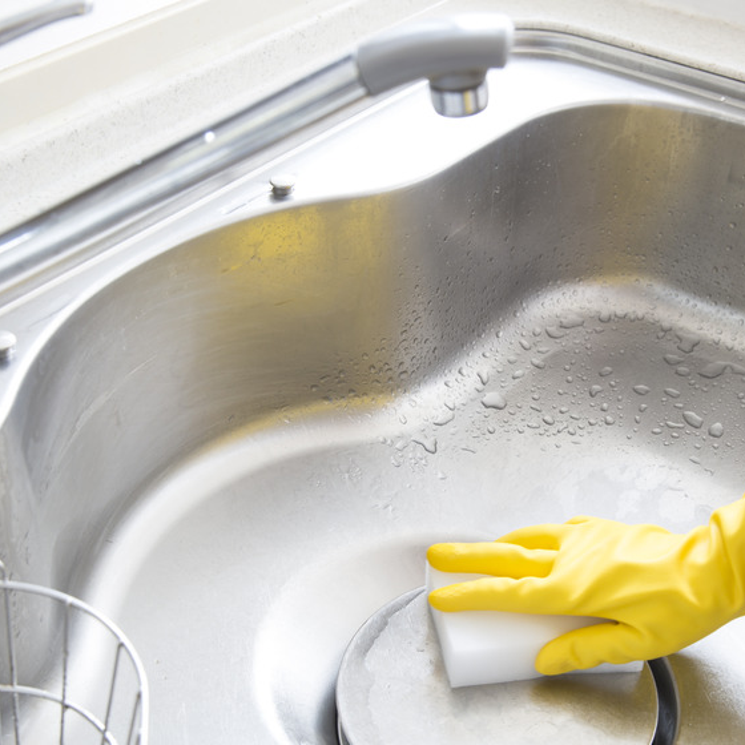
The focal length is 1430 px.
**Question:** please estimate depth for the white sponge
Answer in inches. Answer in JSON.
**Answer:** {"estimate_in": 29.5}

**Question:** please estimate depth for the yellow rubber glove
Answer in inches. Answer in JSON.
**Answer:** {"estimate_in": 28.7}

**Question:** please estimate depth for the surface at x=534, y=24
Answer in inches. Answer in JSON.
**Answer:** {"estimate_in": 41.4}

